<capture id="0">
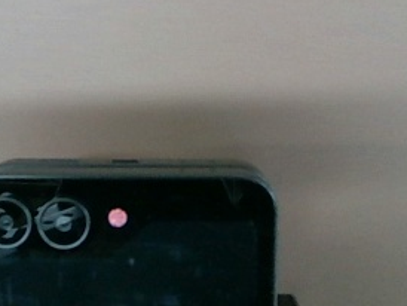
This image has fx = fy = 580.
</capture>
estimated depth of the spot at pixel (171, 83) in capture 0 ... 18.8 cm
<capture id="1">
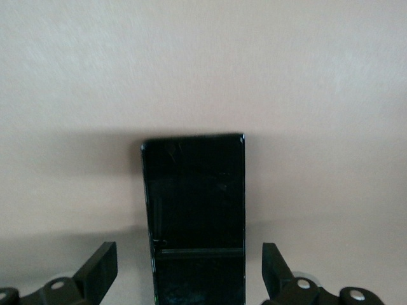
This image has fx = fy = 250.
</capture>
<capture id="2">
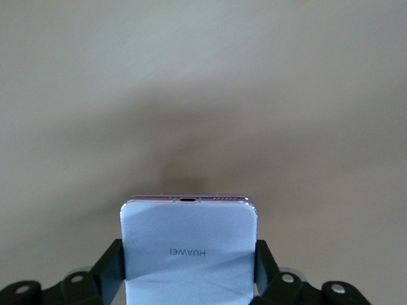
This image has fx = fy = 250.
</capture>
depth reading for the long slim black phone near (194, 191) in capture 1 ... 15.8 cm
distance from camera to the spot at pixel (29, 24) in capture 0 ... 17.9 cm
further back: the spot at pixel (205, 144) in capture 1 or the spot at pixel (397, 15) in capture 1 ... the spot at pixel (397, 15) in capture 1
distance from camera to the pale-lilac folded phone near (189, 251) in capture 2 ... 13.2 cm
